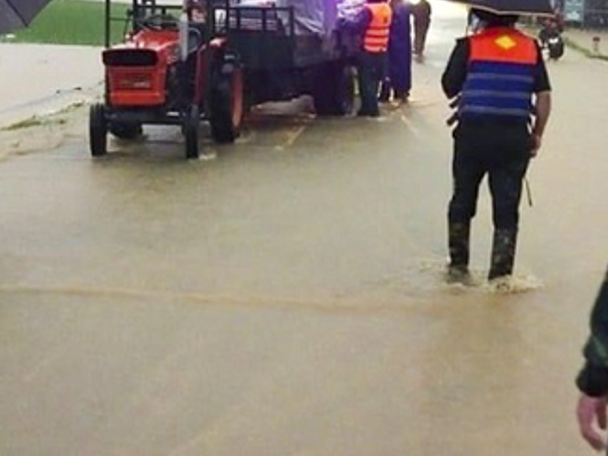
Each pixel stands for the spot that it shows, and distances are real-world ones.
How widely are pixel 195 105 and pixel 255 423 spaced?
756 cm

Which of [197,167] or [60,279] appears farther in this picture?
[197,167]

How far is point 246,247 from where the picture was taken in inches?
324

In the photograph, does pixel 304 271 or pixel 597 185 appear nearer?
pixel 304 271

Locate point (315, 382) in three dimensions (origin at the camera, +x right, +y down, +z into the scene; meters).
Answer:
(0.05, 0.69, 5.53)

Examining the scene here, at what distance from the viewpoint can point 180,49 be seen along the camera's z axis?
12235mm

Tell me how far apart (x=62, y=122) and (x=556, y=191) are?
7.06m

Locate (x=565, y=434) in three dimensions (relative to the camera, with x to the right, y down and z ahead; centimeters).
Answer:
(106, 84, 497)

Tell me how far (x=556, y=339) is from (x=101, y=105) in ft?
23.0

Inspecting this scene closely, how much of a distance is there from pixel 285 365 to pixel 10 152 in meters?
7.51

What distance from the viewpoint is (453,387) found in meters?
5.50

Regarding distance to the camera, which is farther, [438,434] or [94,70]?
[94,70]

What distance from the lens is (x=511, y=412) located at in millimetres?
5218

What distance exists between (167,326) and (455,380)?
158 centimetres

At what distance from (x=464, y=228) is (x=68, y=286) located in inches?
91.9

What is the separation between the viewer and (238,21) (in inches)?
543

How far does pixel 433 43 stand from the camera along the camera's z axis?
38.3 meters

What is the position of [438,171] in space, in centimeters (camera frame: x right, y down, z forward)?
(131, -55, 1191)

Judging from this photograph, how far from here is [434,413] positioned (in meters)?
5.17

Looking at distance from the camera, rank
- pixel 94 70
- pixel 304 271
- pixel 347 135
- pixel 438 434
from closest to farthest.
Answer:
1. pixel 438 434
2. pixel 304 271
3. pixel 347 135
4. pixel 94 70

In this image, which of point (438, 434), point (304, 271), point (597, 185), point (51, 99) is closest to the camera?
point (438, 434)

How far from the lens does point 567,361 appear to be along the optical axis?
592 centimetres

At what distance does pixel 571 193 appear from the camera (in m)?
10.8
